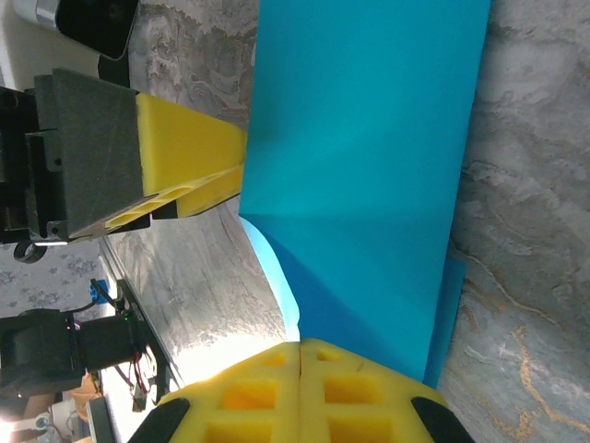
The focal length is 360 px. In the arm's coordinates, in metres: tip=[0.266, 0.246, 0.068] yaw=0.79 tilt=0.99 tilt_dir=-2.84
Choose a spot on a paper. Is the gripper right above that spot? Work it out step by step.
Paper: at (369, 138)
Going straight down, the gripper lands at: (401, 325)
Offset right in the image: about -0.009 m
Offset up in the image: about 0.062 m
Image right, in the arm's axes = (cos(yaw), sin(yaw)) = (cos(0.79), sin(0.79)) = (0.704, 0.710)
Image up, in the arm's axes = (-sin(yaw), cos(yaw)) = (-0.710, 0.704)
Move = offset right * image right + offset up * image up = -0.009 * (0.704, 0.710) + 0.062 * (-0.710, 0.704) = (-0.050, 0.037) m
Target = tip + move = (0.266, 0.246) + (-0.050, 0.037) = (0.216, 0.283) m
Distance to move = sqrt((-0.050)^2 + 0.037^2) = 0.062 m
Lined up (within 0.02 m)? 0.062 >= 0.02, so no
